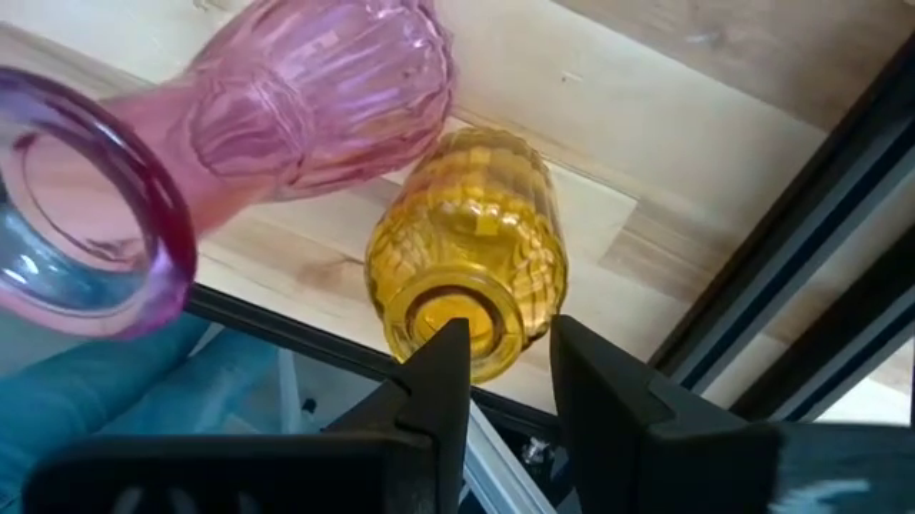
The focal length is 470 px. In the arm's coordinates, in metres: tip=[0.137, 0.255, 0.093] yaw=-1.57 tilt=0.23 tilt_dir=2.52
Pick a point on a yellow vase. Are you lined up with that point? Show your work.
Yellow vase: pixel (465, 271)
Going straight down, the gripper lands at: (514, 314)
Gap right in the image ≈ -0.012 m
Gap up in the image ≈ 0.010 m
Image right, in the arm's axes = (cos(yaw), sin(yaw)) = (cos(-1.57), sin(-1.57)) = (0.001, -1.000)
Image up, in the arm's axes = (-sin(yaw), cos(yaw)) = (1.000, 0.001)
Move = gap right × image right + gap up × image up = -0.012 × (0.001, -1.000) + 0.010 × (1.000, 0.001) = (0.010, 0.012) m
Target = tip + move = (0.137, 0.255) + (0.010, 0.012) = (0.147, 0.267) m
Distance to move = √(0.010² + 0.012²) = 0.016 m
Lined up (within 0.02 m)? 0.016 < 0.02, so yes
